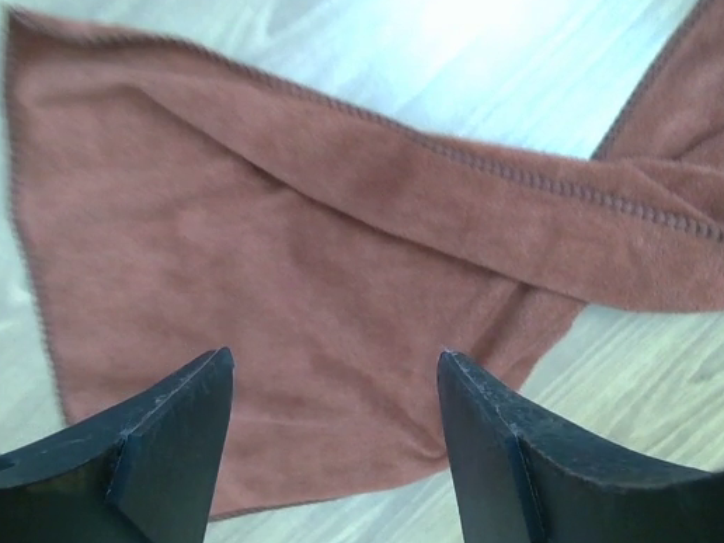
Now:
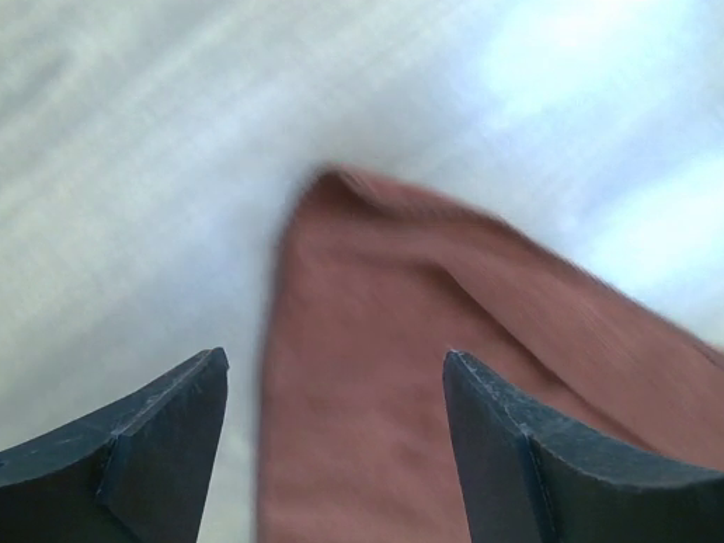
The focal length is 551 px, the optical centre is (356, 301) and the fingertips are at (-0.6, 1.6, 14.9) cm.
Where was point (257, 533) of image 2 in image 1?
[56, 377]
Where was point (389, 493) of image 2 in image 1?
[165, 318]
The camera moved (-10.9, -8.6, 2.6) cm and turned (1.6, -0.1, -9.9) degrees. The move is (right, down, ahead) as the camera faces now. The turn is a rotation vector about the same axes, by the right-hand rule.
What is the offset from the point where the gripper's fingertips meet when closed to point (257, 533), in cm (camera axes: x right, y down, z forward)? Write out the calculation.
Match in image 1: (56, 377)
Lens distortion: small
Corrected for the turn = (56, 377) rotated by (-1.6, 0.1, 9.9) degrees = (46, 340)
Parallax in x = 46 - 257 = -211 px
Pixels from centre = 46 - 356 = -310 px
Depth = (focal length × move right - pixels from centre × move ahead) / parallax = (551 × (-10.9) - (-310) × 2.6) / (-211) = (-6005.9 - (-806)) / (-211) = -5199.9 / (-211) = 24.6 cm
Right of the camera = (x - centre x) × depth / focal length = (257 - 356) × 24.6 / 551 = -4.4 cm
Down from the camera = (y - centre y) × depth / focal length = (533 - 301) × 24.6 / 551 = 10.4 cm
Offset = (right, down, depth) - fingertips = (-4.4, 10.4, 24.6) - (-0.6, 1.6, 14.9) = (-3.8, 8.8, 9.7) cm
Would closing now pinch that exact spot? no
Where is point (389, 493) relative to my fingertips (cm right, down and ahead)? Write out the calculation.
Match in image 1: (165, 318)
Lens distortion: small
Corrected for the turn = (165, 318) rotated by (-1.6, 0.1, 9.9) degrees = (165, 300)
Parallax in x = 165 - 389 = -224 px
Pixels from centre = 165 - 356 = -191 px
Depth = (focal length × move right - pixels from centre × move ahead) / parallax = (551 × (-10.9) - (-191) × 2.6) / (-224) = (-6005.9 - (-496.6)) / (-224) = -5509.3 / (-224) = 24.6 cm
Right of the camera = (x - centre x) × depth / focal length = (389 - 356) × 24.6 / 551 = 1.5 cm
Down from the camera = (y - centre y) × depth / focal length = (493 - 301) × 24.6 / 551 = 8.6 cm
Offset = (right, down, depth) - fingertips = (1.5, 8.6, 24.6) - (-0.6, 1.6, 14.9) = (2.1, 7.0, 9.7) cm
Would closing now pinch that exact spot? no
